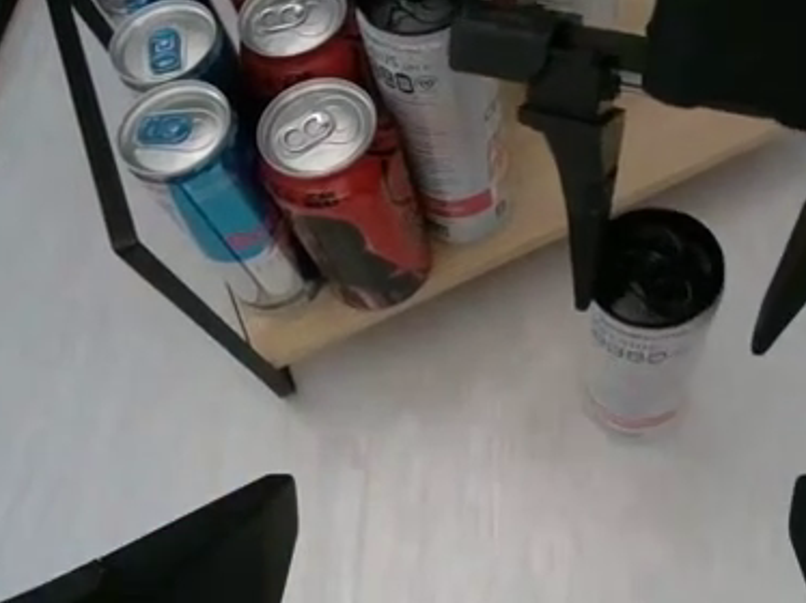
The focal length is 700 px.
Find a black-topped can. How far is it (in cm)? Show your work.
Pixel: (662, 265)
Edge pixels: (589, 310), (705, 333)
Size in pixels = √((705 − 589)² + (333 − 310)²) = 118 px
Real size ≈ 4.7 cm
Depth = focal length × real size ÷ size in pixels = 700 × 4.7 ÷ 118 = 27.9 cm
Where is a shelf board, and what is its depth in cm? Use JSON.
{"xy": [679, 141], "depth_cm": 42.7}
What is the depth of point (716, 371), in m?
0.420
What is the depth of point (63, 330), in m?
0.481
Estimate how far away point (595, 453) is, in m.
0.410
